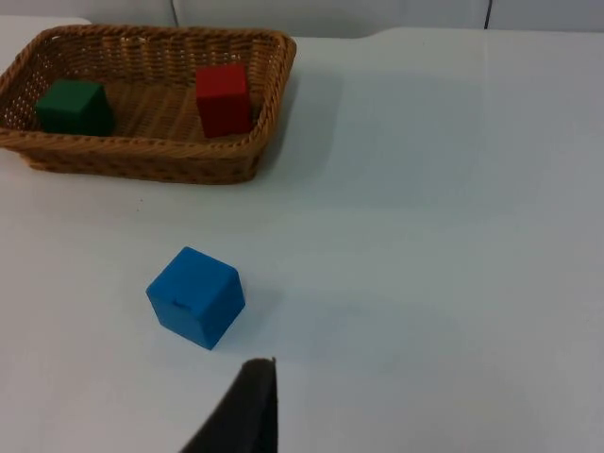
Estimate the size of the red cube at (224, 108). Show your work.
Real size ≈ 6.6 cm
Edge pixels: (219, 66), (227, 134)
Size in pixels = √((227 - 219)² + (134 - 66)²) = 68 px
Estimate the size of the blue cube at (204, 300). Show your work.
Real size ≈ 6.5 cm
Edge pixels: (163, 271), (232, 321)
Size in pixels = √((232 - 163)² + (321 - 271)²) = 85 px
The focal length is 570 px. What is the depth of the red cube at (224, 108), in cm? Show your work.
Distance = focal length × real size / size in pixels = 570 × 6.6 / 68 = 55.3 cm
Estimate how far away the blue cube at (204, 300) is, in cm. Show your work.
Distance = focal length × real size / size in pixels = 570 × 6.5 / 85 = 43.6 cm
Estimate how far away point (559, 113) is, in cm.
59.5
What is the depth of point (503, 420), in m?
0.393
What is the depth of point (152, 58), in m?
0.639
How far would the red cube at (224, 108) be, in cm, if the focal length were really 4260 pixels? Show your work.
Distance = focal length × real size / size in pixels = 4260 × 6.6 / 68 = 413.5 cm
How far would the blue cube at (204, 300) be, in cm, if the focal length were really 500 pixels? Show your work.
Distance = focal length × real size / size in pixels = 500 × 6.5 / 85 = 38.2 cm
